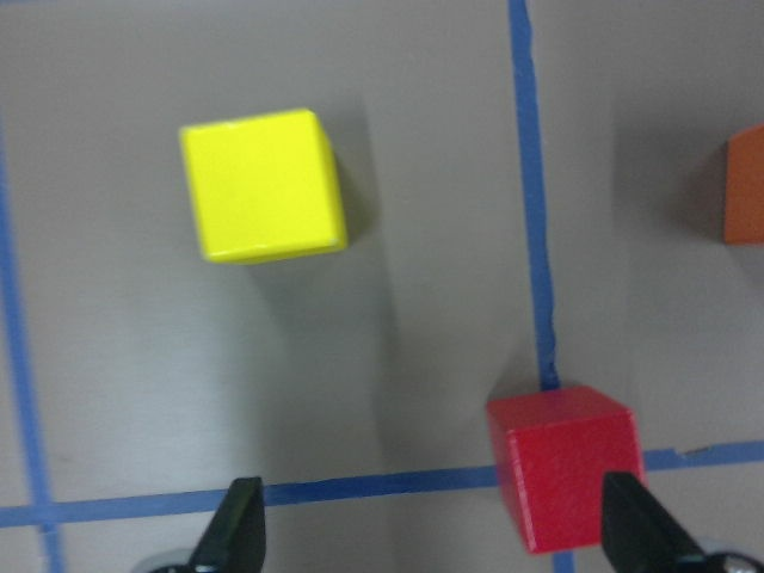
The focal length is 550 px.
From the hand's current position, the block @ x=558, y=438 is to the right.
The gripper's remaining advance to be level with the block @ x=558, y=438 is 4.8cm.
